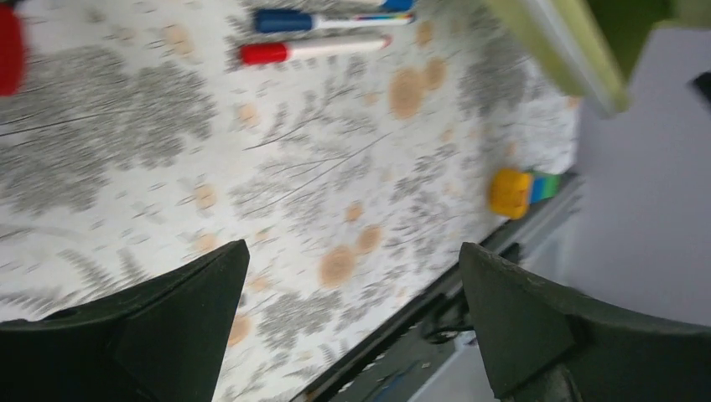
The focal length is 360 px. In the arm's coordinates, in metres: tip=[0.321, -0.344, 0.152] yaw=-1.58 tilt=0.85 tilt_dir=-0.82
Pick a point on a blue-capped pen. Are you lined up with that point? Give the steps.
Blue-capped pen: at (322, 20)
Spot straight below the gripper: (228, 182)
Error right in the picture ≈ 0.073 m
Error up in the picture ≈ 0.108 m
Picture right, in the arm's axes = (cos(yaw), sin(yaw)) = (cos(-1.58), sin(-1.58)) = (-0.009, -1.000)
Picture up, in the arm's axes = (-sin(yaw), cos(yaw)) = (1.000, -0.009)
Move = error right × picture right + error up × picture up = 0.073 × (-0.009, -1.000) + 0.108 × (1.000, -0.009) = (0.107, -0.074) m
Goal = tip + move = (0.321, -0.344) + (0.107, -0.074) = (0.428, -0.418) m
Length of the move = √(0.107² + (-0.074)²) = 0.130 m
Lined up (within 0.02 m)? 0.130 ≥ 0.02, so no
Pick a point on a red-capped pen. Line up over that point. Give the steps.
Red-capped pen: at (311, 50)
Spot straight below the gripper: (228, 182)
Error right in the picture ≈ 0.064 m
Error up in the picture ≈ 0.088 m
Picture right, in the arm's axes = (cos(yaw), sin(yaw)) = (cos(-1.58), sin(-1.58)) = (-0.009, -1.000)
Picture up, in the arm's axes = (-sin(yaw), cos(yaw)) = (1.000, -0.009)
Move = error right × picture right + error up × picture up = 0.064 × (-0.009, -1.000) + 0.088 × (1.000, -0.009) = (0.087, -0.065) m
Goal = tip + move = (0.321, -0.344) + (0.087, -0.065) = (0.408, -0.409) m
Length of the move = √(0.087² + (-0.065)²) = 0.109 m
Already lined up (within 0.02 m)? 0.109 ≥ 0.02, so no
